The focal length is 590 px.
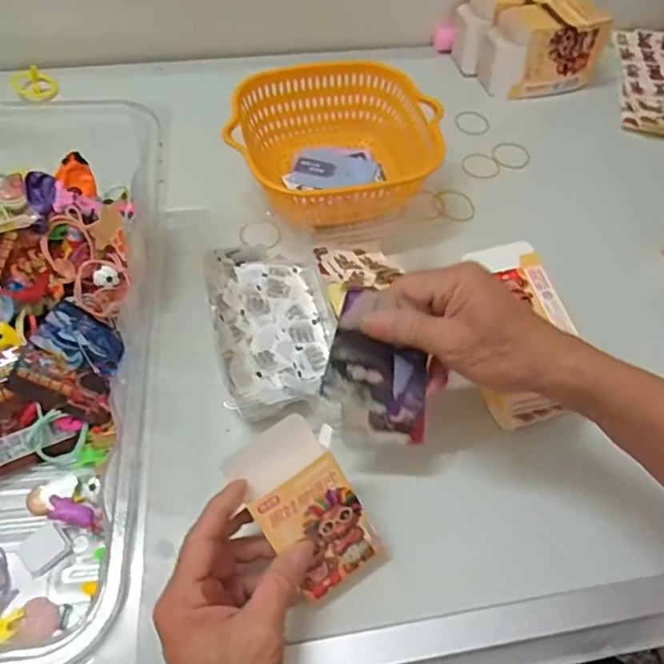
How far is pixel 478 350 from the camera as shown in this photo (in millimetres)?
372

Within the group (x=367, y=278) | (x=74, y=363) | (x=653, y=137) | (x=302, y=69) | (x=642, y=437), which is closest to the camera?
(x=642, y=437)

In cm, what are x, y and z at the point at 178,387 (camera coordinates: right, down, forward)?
(-12.8, 4.7, 49.1)

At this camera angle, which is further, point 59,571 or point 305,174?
point 305,174

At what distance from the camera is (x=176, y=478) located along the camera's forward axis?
467 mm

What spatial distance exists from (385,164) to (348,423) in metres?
0.379

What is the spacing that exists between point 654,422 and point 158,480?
0.353m

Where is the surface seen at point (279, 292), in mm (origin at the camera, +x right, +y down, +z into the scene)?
(-50, -38, 562)

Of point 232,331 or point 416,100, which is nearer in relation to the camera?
point 232,331

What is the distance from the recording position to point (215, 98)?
77.4cm

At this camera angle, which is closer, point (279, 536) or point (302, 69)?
point (279, 536)

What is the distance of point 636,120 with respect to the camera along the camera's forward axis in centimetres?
78.1

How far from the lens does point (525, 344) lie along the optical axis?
0.368m

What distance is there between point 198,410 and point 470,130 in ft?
1.621

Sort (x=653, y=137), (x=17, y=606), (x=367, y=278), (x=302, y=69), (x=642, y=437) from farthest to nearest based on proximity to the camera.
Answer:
(x=653, y=137)
(x=302, y=69)
(x=367, y=278)
(x=17, y=606)
(x=642, y=437)

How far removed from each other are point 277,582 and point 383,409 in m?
0.139

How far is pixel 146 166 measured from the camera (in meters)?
0.495

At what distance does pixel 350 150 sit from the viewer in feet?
2.270

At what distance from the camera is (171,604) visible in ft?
1.149

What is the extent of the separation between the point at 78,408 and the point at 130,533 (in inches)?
6.80

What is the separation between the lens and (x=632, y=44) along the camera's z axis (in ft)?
2.986

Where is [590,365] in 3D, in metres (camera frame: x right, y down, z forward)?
(0.160, 0.021, 0.363)

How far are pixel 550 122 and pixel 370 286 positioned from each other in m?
0.410
